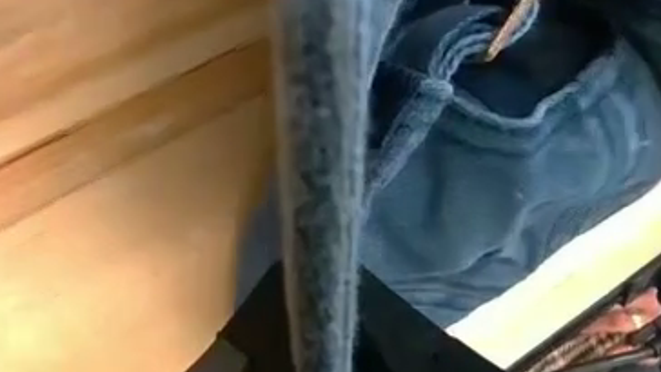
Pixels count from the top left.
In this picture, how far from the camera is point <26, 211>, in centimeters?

9.6

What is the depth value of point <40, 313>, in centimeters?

11.0

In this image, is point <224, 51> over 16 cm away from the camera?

No

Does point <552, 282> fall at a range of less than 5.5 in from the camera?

No

